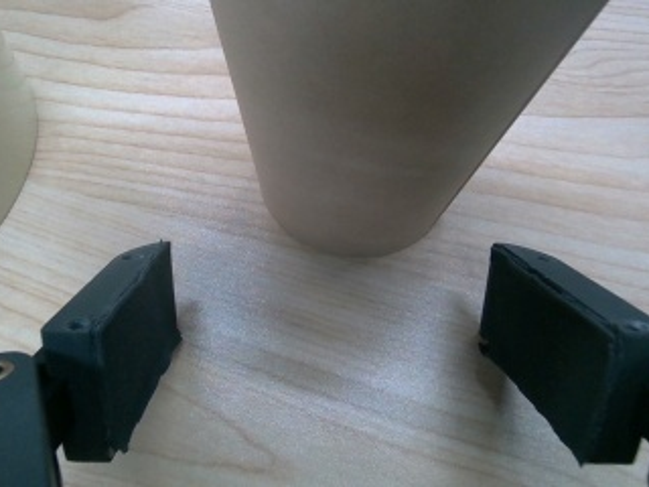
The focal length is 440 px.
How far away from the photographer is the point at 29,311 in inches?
4.01

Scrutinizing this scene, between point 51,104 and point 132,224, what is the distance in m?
0.057

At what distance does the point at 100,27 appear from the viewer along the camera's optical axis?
0.506 ft

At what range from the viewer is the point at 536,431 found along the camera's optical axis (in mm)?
97

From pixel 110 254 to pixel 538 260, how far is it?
98 mm

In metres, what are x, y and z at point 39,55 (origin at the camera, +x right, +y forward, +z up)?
(-0.099, 0.146, 0.065)

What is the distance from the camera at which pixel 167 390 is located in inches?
3.75

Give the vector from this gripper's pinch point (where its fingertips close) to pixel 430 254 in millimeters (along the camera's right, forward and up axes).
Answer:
(27, 4, 4)

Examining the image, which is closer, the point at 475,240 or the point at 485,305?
the point at 485,305

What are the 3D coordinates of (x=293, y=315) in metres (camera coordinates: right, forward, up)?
(-0.008, 0.106, -0.017)

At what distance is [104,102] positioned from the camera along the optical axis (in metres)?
0.137

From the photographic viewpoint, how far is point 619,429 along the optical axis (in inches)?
2.53

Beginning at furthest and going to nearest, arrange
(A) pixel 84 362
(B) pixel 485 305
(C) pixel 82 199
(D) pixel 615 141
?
1. (D) pixel 615 141
2. (C) pixel 82 199
3. (B) pixel 485 305
4. (A) pixel 84 362

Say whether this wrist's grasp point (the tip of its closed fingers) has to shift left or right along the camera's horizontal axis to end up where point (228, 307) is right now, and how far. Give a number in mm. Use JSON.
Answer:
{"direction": "left", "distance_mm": 24}

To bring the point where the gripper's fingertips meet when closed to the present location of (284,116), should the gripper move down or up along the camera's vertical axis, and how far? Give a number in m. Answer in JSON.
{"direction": "up", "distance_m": 0.025}

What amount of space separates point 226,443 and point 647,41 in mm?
193

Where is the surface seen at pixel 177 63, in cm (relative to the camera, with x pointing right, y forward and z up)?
(-5.0, 14.7, 6.1)

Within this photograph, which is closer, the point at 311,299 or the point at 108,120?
the point at 311,299

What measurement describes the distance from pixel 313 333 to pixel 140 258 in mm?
45

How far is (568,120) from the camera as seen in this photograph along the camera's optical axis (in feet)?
0.471

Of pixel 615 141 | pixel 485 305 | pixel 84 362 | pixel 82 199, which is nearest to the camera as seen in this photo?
pixel 84 362

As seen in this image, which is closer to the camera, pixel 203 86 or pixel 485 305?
pixel 485 305

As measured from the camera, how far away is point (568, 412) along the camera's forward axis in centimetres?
6.9

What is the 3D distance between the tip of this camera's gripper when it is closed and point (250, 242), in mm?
21

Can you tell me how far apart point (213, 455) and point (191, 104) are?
10.3cm

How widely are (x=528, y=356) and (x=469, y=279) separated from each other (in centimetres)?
3.7

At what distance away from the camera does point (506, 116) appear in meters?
0.066
